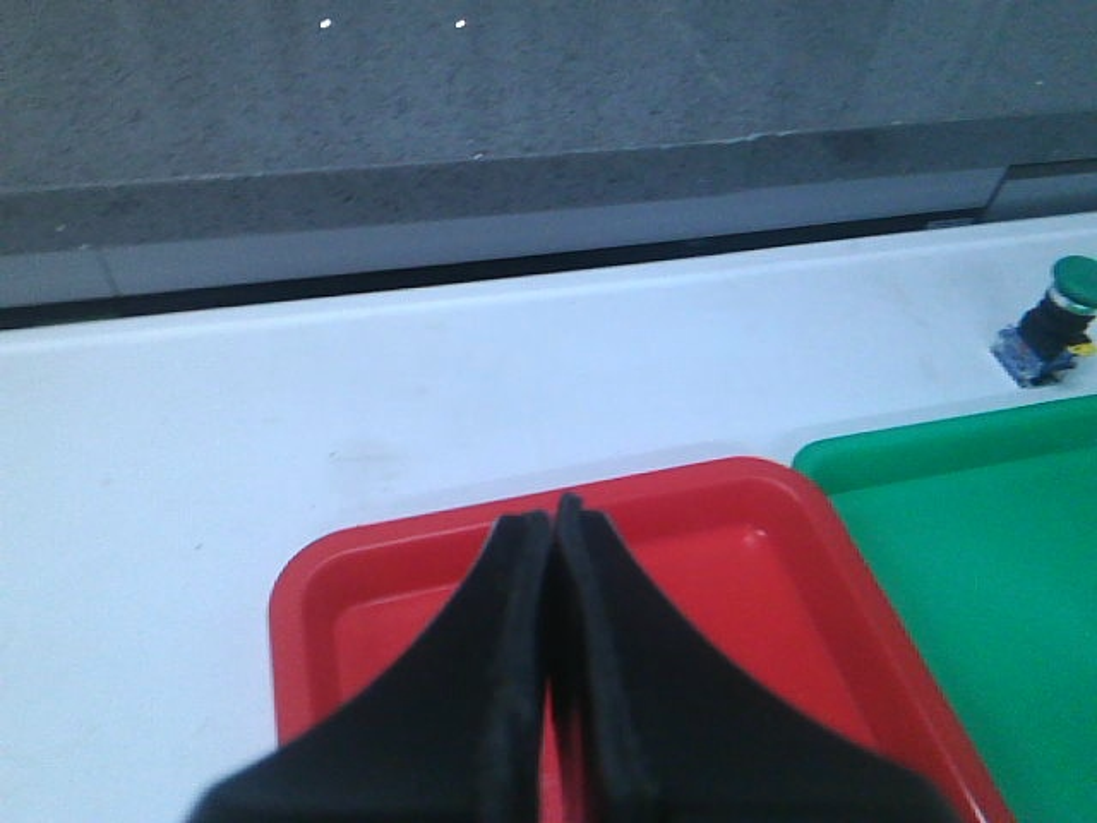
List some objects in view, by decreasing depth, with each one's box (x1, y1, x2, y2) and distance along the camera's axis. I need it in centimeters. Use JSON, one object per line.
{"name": "small bottle with green cap", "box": [992, 255, 1097, 387], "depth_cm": 49.2}
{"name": "green plastic tray", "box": [794, 396, 1097, 823], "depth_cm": 44.3}
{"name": "red plastic tray", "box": [271, 458, 1013, 823], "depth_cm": 42.2}

